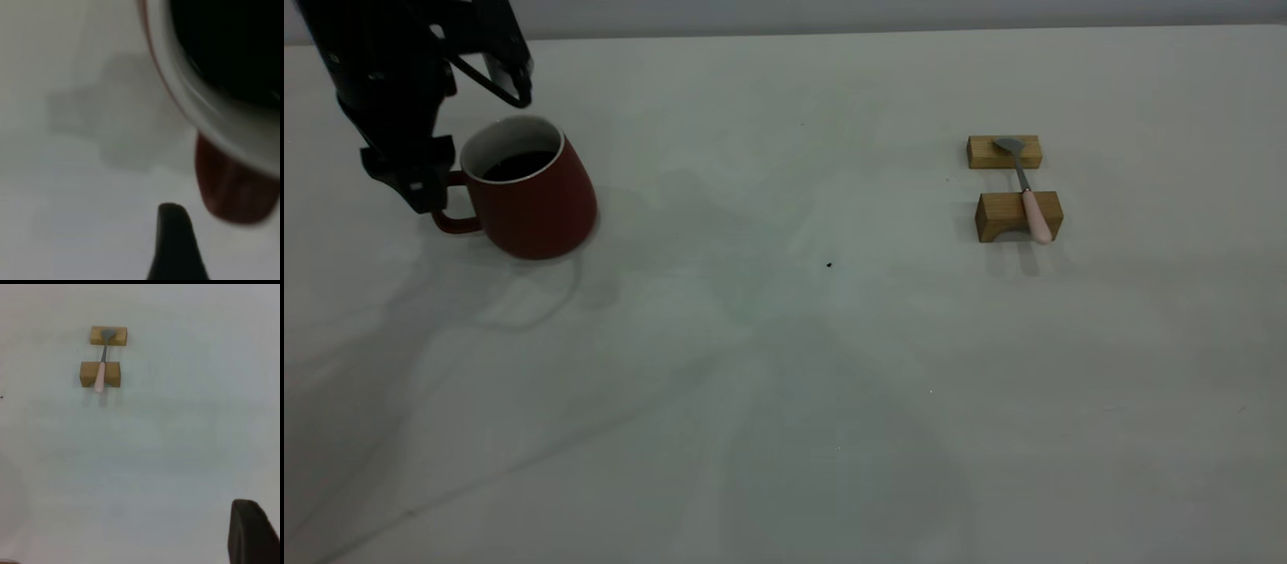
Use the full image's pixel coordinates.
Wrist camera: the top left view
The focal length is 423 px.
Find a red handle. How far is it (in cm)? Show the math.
Location: (233, 189)
Endpoints: (195, 169), (272, 211)
Size in pixels = sqrt((272 - 195)**2 + (211 - 169)**2) = 88 px
Real size ~ 4.5 cm
Distance = focal length * real size / size in pixels = 423 * 4.5 / 88 = 21.6 cm
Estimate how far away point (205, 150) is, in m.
0.211
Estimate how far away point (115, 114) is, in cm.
21.0
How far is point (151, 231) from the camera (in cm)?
24.0
